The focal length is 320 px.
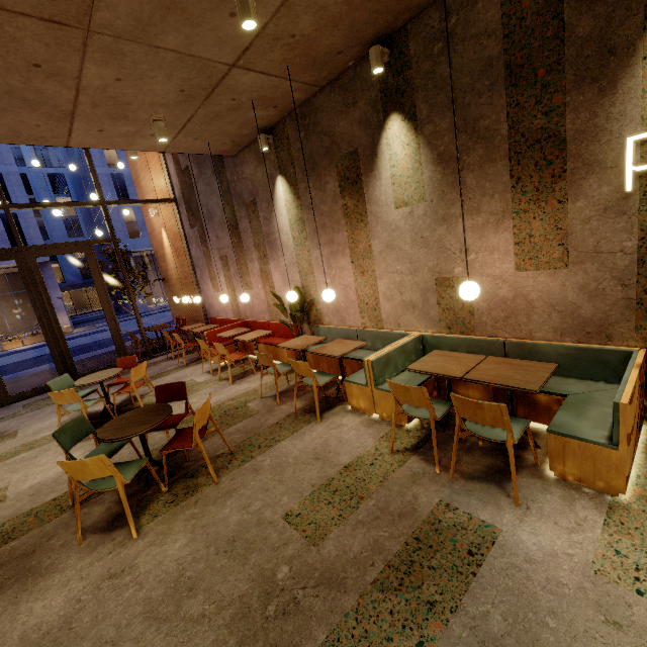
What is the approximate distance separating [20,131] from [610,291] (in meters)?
7.58

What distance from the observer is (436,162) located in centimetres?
399

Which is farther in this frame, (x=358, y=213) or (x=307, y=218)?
(x=307, y=218)

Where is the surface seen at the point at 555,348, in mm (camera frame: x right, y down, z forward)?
(2519, 269, 3512)

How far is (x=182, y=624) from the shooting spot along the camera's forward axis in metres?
2.15

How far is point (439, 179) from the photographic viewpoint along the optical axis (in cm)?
402

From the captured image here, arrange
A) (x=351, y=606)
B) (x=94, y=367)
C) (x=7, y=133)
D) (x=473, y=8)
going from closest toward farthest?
1. (x=351, y=606)
2. (x=473, y=8)
3. (x=7, y=133)
4. (x=94, y=367)

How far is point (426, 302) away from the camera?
4637 millimetres

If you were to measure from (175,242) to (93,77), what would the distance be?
314 inches

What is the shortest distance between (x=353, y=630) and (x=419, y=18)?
18.6 feet

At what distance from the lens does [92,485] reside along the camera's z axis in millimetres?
3104

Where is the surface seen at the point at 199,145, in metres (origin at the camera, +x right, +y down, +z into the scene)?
(-2.38, -3.42, 6.21)

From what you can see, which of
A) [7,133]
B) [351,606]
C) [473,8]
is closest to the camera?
[351,606]

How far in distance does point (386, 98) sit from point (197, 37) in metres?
2.30

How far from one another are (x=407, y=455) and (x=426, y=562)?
119 cm

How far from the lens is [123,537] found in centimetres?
300

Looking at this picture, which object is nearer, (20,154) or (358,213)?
(358,213)

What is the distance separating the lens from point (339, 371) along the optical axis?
5734mm

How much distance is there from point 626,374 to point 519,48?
10.4ft

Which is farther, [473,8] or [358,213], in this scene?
[358,213]

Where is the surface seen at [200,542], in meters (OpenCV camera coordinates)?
(-1.06, 1.89, 2.79)

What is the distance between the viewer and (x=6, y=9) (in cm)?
267

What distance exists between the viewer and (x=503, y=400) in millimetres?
3674
